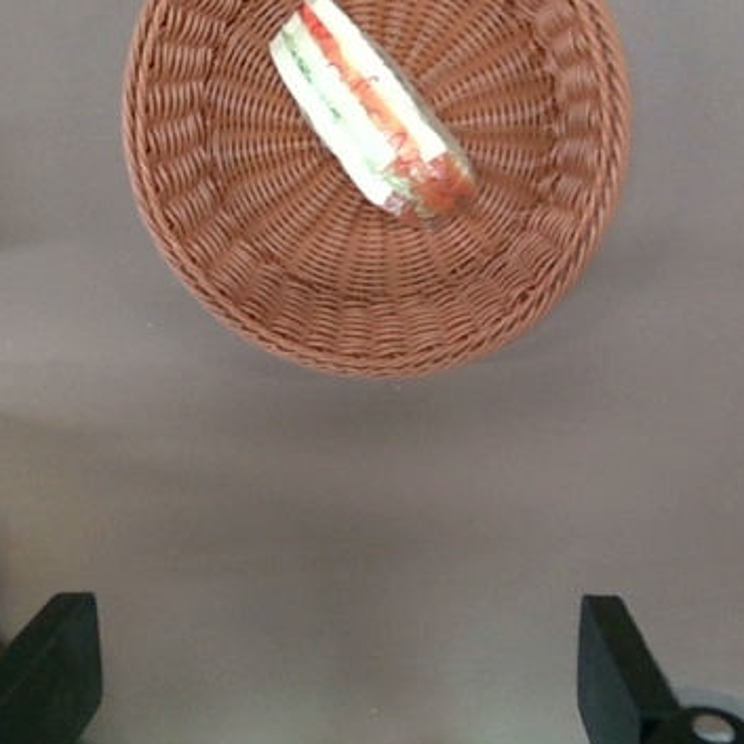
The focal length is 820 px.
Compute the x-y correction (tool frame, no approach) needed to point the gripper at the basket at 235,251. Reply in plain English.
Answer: Move the gripper 9.7 centimetres left and 5.1 centimetres up.
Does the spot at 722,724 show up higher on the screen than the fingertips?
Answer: No.
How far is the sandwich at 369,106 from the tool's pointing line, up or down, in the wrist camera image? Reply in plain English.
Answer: Approximately 13.1 centimetres up.
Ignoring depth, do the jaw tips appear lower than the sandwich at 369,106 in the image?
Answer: Yes.
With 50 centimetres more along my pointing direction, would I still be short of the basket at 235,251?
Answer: no
